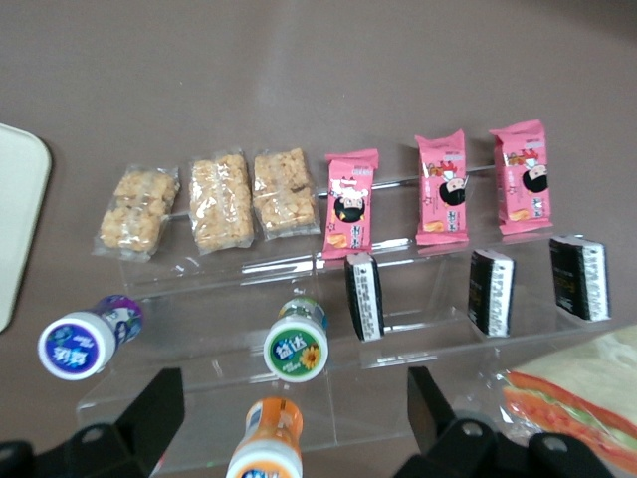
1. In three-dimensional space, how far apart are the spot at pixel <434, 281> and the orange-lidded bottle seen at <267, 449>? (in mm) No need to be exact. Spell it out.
three hundred one millimetres
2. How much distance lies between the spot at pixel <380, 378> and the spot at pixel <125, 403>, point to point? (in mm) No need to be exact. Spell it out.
three hundred one millimetres
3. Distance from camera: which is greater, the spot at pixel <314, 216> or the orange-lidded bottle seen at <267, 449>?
the spot at pixel <314, 216>
